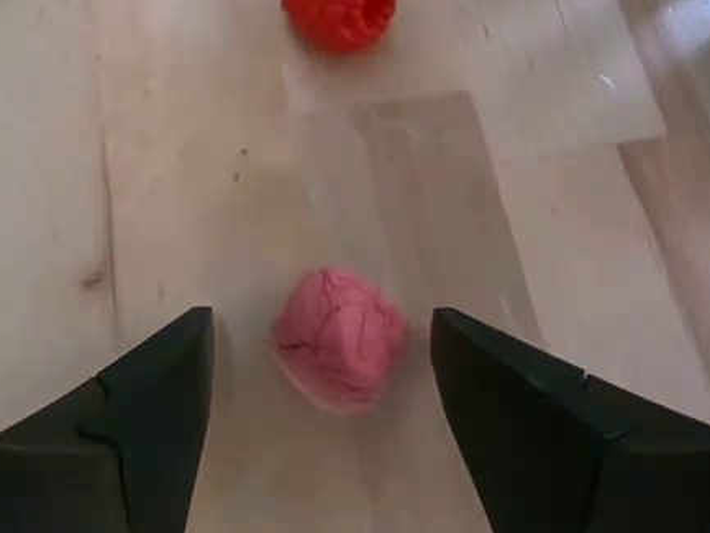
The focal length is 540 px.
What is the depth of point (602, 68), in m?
0.129
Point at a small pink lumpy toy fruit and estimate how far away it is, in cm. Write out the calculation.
Location: (336, 340)
Edges: (308, 397), (370, 283)
Apparent size = √((370 - 308)² + (397 - 283)²) = 130 px
Physical size ≈ 2.4 cm
Distance from the camera = focal length · physical size / apparent size = 540 · 2.4 / 130 = 10.0 cm
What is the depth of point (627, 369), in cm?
11.3
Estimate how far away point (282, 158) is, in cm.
12.4
